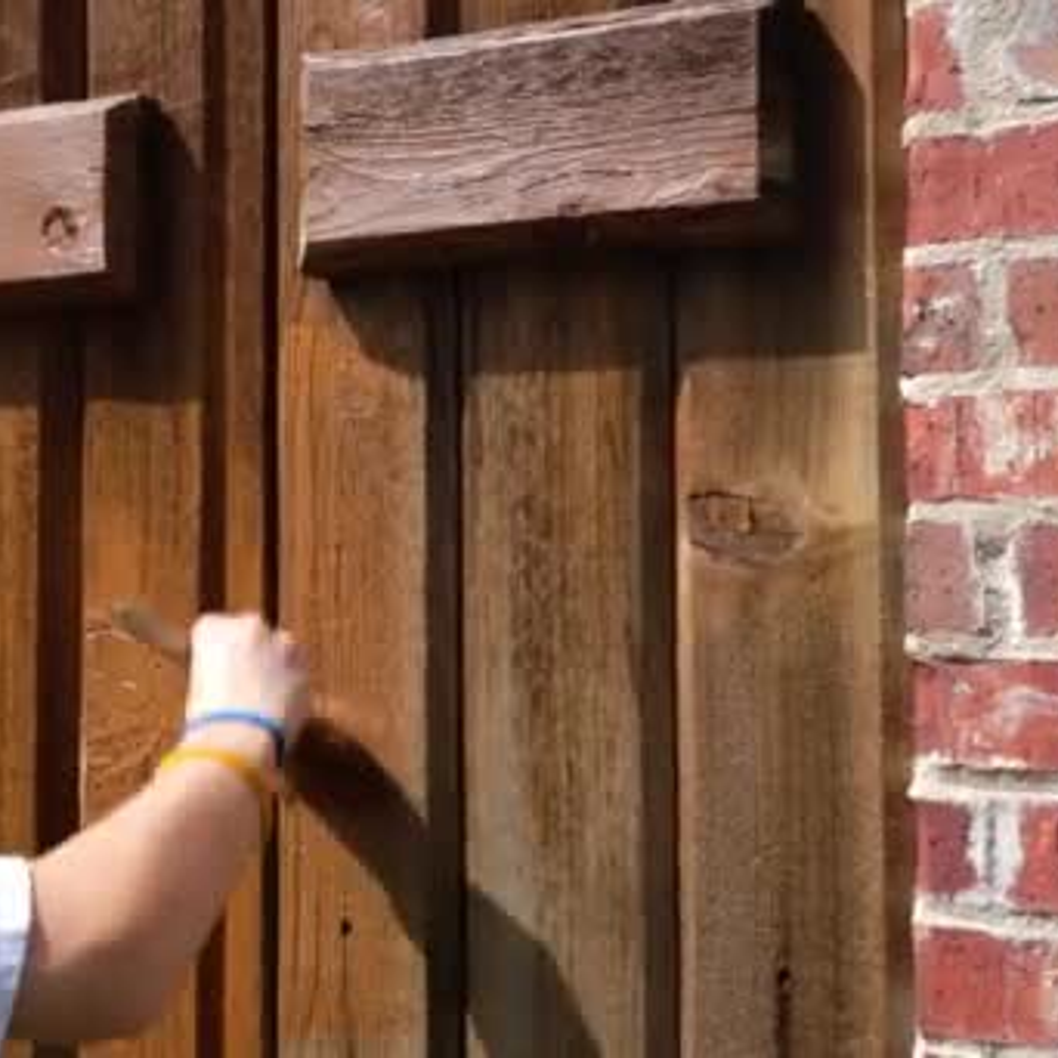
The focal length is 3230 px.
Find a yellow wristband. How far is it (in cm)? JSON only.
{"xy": [230, 765], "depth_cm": 174.3}
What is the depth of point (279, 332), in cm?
200.1
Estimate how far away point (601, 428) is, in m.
1.884
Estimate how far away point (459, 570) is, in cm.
192.6
